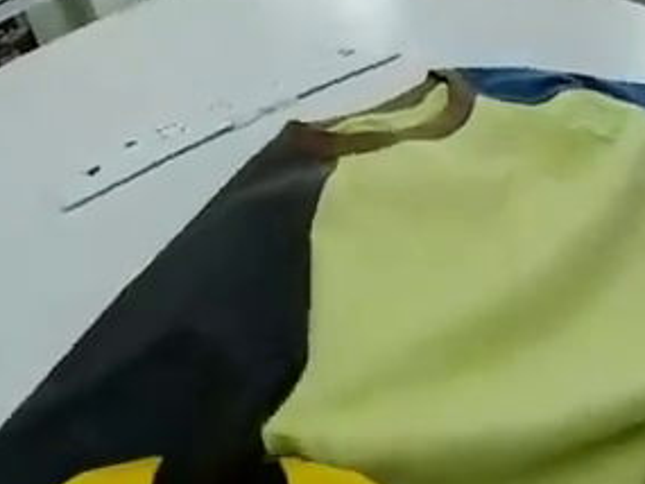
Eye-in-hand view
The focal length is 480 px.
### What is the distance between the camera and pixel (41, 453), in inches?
Roughly 5.4 inches from the viewpoint.

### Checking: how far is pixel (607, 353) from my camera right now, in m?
Estimated at 0.149 meters.

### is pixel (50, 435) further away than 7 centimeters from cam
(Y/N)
Y.

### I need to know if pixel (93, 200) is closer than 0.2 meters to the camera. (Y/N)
N.

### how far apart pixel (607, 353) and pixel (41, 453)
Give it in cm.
Looks like 20.9 centimeters.

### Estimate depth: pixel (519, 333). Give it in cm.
Roughly 16.1 centimeters from the viewpoint.

